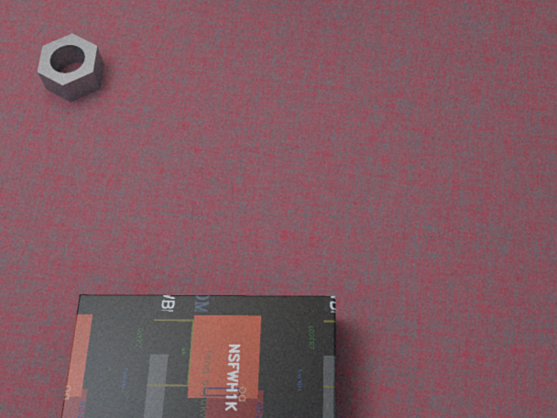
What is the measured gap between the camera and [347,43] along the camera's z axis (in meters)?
0.517

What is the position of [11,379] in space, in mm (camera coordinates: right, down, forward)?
(-132, 84, 433)

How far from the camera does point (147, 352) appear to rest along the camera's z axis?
40.3 cm

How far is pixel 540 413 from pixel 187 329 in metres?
0.172

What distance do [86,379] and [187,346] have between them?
1.88 inches

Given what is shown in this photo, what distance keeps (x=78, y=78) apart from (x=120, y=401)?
0.639ft

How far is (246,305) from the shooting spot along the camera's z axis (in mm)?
411

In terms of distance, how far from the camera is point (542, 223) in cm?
45.5

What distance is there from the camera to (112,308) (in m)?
0.414

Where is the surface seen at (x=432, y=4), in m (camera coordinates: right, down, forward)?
(0.095, -0.125, 0.527)

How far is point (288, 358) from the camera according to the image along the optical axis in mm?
398

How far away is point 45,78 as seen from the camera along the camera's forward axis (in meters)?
0.500

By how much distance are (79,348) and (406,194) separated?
18.8 centimetres

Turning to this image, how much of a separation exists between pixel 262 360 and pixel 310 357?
0.072 feet

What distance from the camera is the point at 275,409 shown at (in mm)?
387

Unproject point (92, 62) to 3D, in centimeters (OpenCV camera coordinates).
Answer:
(-10.6, -8.4, 50.0)

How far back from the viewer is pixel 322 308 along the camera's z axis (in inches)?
16.06
